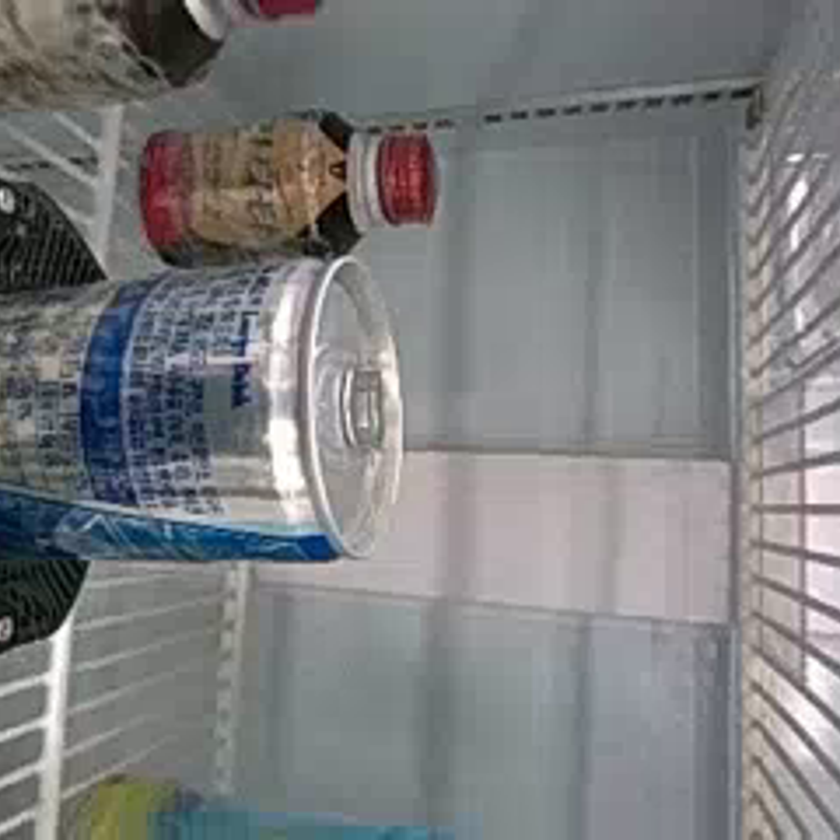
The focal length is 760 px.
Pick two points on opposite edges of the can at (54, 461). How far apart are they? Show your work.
Actual size ~ 4.7 cm
Edges: (54, 292), (54, 554)
Apparent size = 554 - 292 = 262 px
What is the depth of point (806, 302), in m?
0.320
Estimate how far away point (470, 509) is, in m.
0.429
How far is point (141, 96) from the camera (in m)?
0.212
